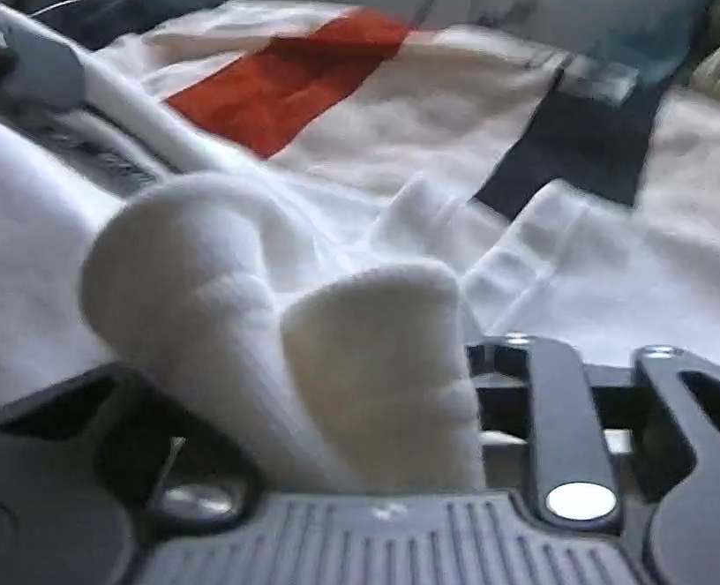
Q1. What's the camera depth reading for pixel (x=448, y=118), in cm?
A1. 43.2

Q2. Pixel (x=592, y=18): more than 300 cm from the lens or not? True or false?
A2. False.

Q3. Find the real distance, not the image one, between pixel (x=633, y=212) and pixel (x=696, y=566). In cm, please.
A3. 34.6

Q4. Say which is nearer to the lens: pixel (x=696, y=566) or pixel (x=563, y=283).
A4. pixel (x=696, y=566)

Q5. Say which is more distant from the camera: pixel (x=18, y=344) or pixel (x=633, y=212).
A5. pixel (x=633, y=212)

Q6. Does the gap between the lens and pixel (x=417, y=139) exceed 56 cm? True or false?
A6. False.

Q7. Could you work out the distance between pixel (x=563, y=283) and pixel (x=417, y=139), in cm?
A7. 20.1

